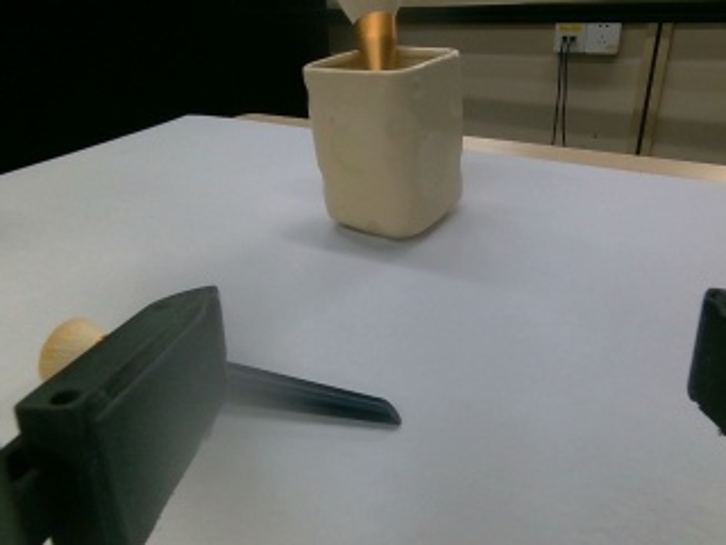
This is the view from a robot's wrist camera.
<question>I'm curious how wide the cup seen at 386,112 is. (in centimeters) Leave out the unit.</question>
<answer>9.5</answer>
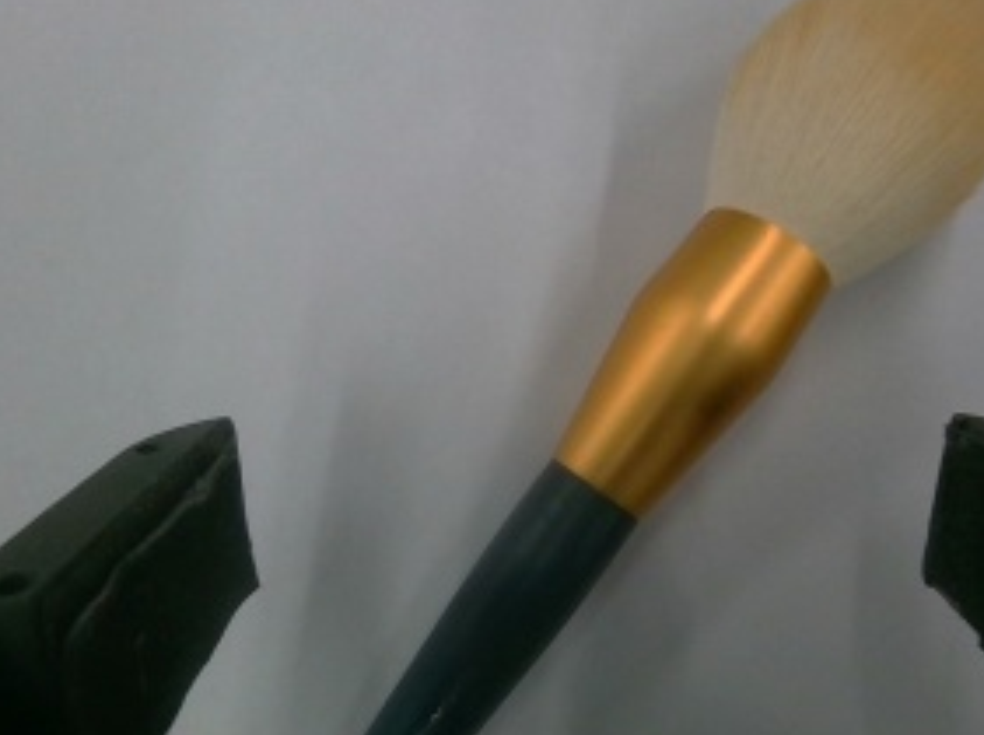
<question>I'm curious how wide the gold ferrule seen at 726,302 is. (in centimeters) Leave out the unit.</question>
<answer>2.2</answer>
